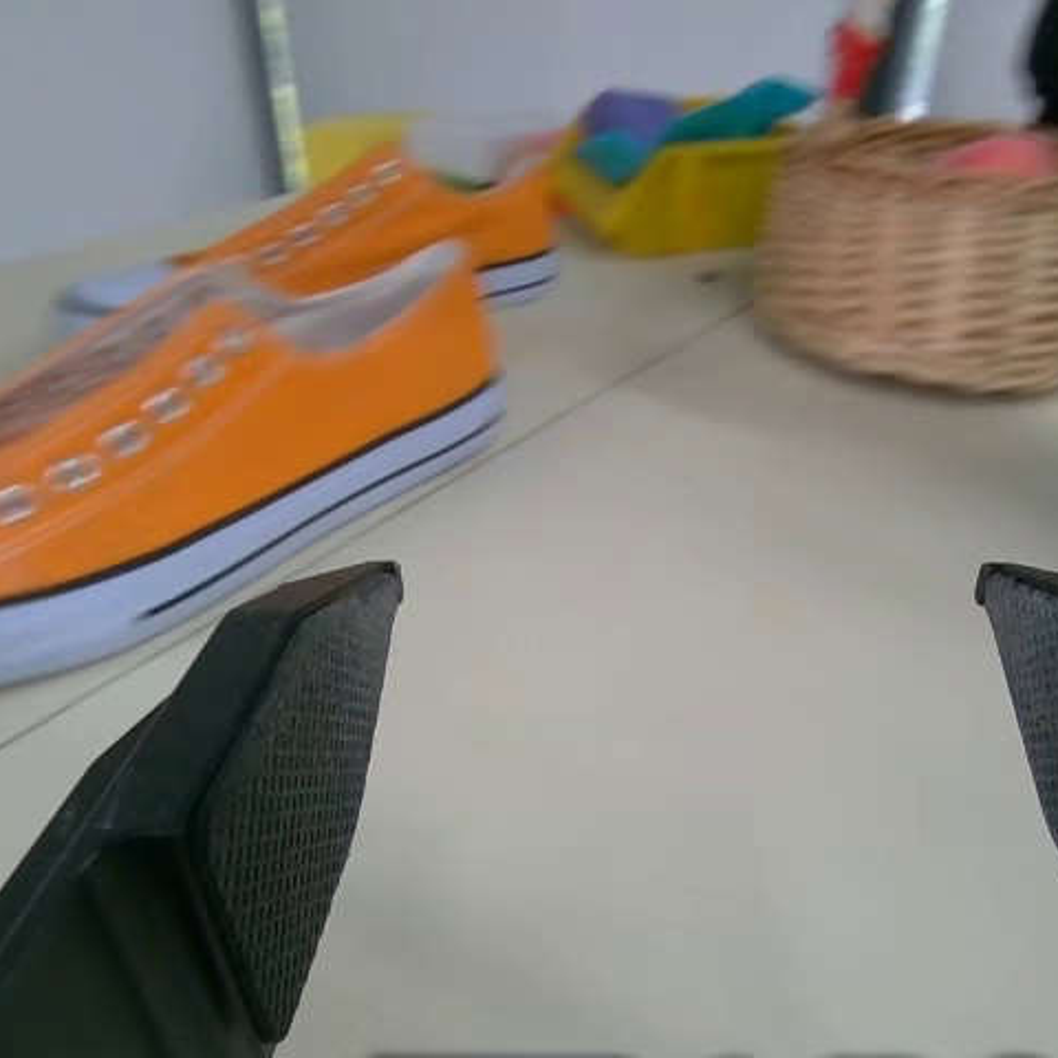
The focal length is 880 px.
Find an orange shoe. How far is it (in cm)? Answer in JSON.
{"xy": [228, 419], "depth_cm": 29.1}
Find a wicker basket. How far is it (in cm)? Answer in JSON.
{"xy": [909, 270], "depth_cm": 40.6}
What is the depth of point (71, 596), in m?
0.262
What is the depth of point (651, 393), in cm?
43.2
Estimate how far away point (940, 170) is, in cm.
39.3
